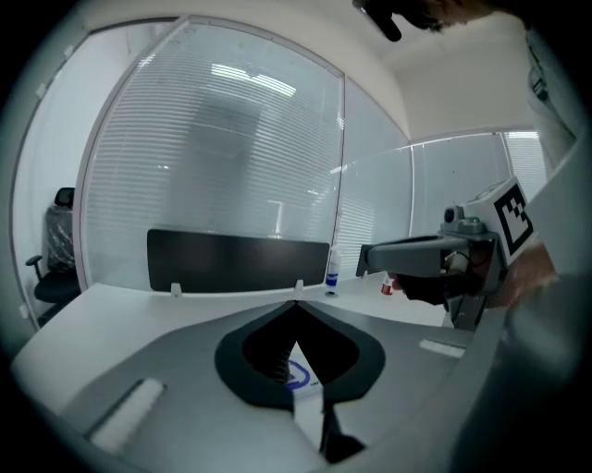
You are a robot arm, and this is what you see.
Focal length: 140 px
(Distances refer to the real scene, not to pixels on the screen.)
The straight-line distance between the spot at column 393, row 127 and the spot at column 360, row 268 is 1434 mm.
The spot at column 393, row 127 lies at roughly 1032 mm from the camera.
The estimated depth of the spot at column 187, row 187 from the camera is 412 mm.
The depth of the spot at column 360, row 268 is 897 mm.
